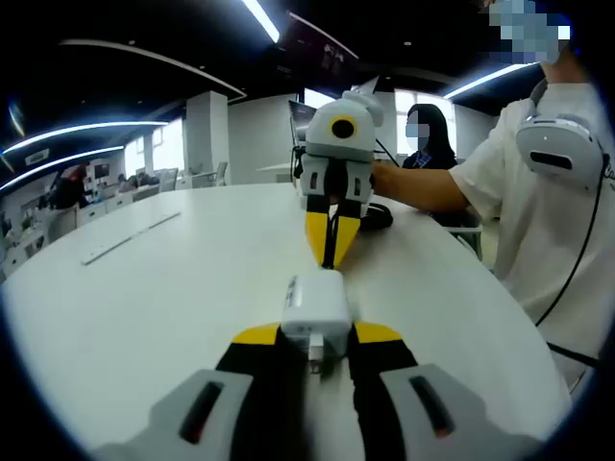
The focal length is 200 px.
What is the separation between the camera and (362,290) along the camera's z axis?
0.166 metres

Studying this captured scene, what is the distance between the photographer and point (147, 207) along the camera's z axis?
57.4cm

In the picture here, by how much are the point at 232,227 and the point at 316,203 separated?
18.7cm

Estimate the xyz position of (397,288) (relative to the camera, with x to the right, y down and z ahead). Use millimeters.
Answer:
(75, 52, 164)

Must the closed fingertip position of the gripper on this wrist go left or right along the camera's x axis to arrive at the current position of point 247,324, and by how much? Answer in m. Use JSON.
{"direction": "left", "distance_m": 0.045}

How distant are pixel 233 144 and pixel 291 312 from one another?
5390mm

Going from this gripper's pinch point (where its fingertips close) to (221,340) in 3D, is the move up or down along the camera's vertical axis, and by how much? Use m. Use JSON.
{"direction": "down", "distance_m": 0.025}

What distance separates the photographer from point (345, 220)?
0.204m

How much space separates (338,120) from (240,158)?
16.805 ft

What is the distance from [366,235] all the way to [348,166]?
0.334 ft

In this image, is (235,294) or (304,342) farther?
(235,294)

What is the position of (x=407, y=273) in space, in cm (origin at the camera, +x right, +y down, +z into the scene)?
(9.5, 4.3, 18.4)

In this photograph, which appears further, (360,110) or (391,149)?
(391,149)

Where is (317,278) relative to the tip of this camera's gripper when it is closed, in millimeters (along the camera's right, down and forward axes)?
(6, -19, 6)

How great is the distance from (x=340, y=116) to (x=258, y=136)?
4985 millimetres

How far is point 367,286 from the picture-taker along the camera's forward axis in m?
0.170

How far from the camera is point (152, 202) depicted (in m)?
0.686

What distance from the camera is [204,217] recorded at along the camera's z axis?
0.396 m

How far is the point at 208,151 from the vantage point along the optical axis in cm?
369.1

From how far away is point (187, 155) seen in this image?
12.385 feet

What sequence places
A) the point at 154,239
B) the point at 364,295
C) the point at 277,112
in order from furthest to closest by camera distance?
the point at 277,112, the point at 154,239, the point at 364,295

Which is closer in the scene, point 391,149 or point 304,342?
point 304,342

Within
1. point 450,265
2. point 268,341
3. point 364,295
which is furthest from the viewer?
point 450,265

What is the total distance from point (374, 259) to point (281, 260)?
103 mm

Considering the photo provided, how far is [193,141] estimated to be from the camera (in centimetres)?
366.5

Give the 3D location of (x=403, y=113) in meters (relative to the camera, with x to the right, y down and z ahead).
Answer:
(2.219, -2.846, 4.031)

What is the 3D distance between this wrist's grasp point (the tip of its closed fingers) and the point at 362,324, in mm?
38
